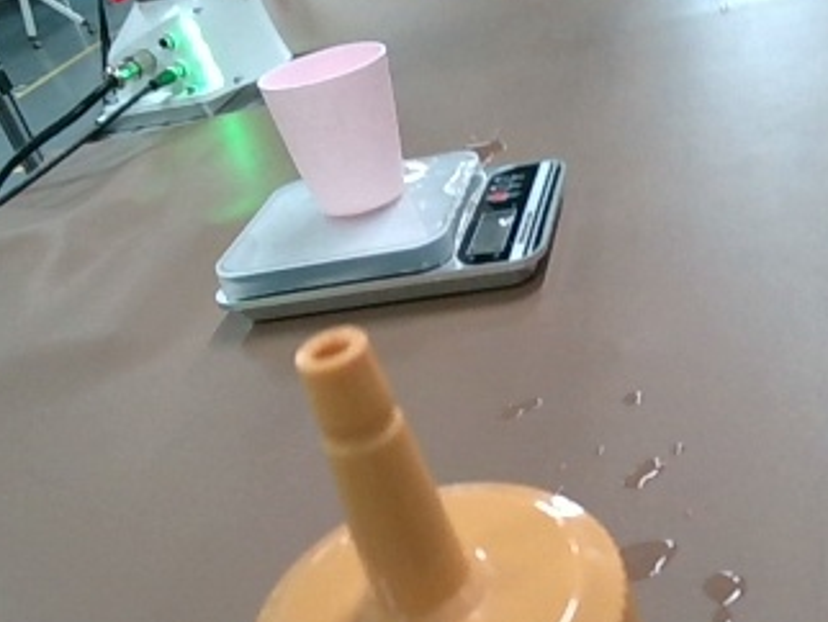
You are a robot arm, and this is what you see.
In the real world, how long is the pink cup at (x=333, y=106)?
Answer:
Around 102 millimetres
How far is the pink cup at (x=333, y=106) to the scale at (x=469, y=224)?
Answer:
Around 102 millimetres
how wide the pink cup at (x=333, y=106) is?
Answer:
Around 65 millimetres
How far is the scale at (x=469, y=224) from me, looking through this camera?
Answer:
Around 587 millimetres
